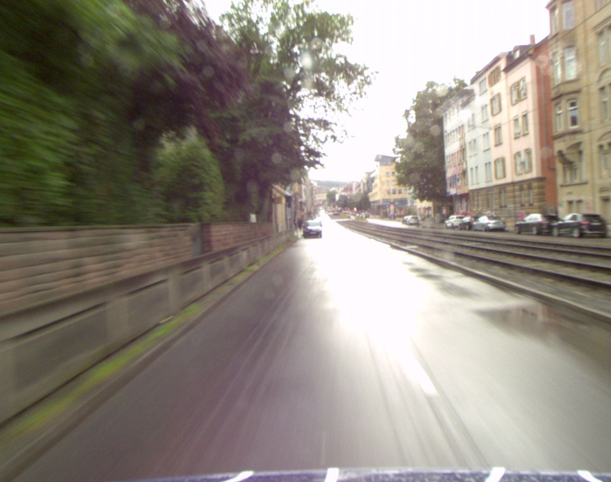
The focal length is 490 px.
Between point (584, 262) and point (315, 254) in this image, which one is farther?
point (315, 254)

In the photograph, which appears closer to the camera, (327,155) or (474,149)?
(327,155)

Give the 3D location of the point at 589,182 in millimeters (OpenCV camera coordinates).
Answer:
(19673, -4002, 32441)

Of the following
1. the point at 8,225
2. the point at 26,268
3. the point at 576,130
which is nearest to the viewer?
the point at 26,268

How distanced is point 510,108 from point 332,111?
23476 mm

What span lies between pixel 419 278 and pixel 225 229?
1058 centimetres

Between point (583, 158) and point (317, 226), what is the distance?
2117 centimetres

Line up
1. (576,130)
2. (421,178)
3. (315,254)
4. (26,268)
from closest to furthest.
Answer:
(26,268)
(315,254)
(576,130)
(421,178)

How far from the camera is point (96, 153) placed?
1034 cm

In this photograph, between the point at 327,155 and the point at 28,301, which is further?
the point at 327,155

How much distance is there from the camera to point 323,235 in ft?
139

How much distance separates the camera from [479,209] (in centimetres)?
5709

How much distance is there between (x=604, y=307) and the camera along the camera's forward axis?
815 cm

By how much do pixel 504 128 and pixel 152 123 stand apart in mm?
41814

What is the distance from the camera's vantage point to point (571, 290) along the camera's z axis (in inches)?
391

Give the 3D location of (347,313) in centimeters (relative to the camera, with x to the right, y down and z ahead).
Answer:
(79, 128, 871)

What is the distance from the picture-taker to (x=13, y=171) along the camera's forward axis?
7.70 m

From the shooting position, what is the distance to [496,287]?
1059 cm

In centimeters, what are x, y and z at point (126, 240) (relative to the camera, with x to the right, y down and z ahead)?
(-392, -3, 1109)

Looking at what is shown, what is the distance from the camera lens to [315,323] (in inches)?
314

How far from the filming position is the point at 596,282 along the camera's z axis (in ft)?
36.1

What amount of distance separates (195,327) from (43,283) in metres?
2.52

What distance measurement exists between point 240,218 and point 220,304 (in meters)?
19.0
